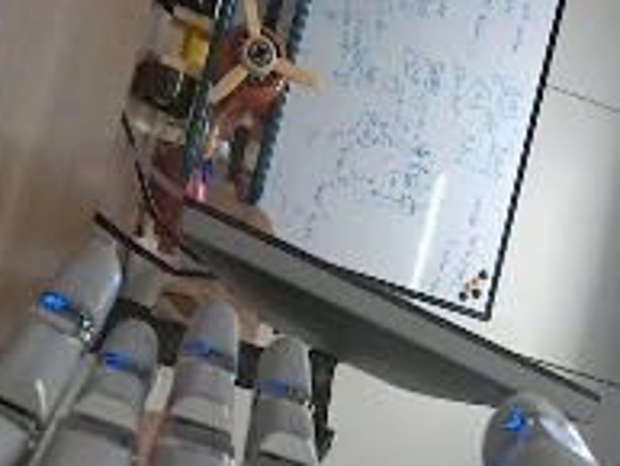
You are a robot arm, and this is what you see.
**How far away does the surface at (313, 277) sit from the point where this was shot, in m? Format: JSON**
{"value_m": 0.6}

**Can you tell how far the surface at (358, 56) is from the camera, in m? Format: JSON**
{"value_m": 2.2}

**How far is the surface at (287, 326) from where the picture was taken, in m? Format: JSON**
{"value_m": 0.6}

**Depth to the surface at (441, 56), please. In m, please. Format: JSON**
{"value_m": 2.2}

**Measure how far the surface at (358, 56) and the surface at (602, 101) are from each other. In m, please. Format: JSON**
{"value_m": 0.9}

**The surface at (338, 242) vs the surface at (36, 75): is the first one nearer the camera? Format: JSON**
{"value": false}

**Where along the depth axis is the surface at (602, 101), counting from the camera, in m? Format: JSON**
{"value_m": 2.5}

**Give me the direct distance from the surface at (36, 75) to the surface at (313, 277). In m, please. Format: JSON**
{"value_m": 0.3}

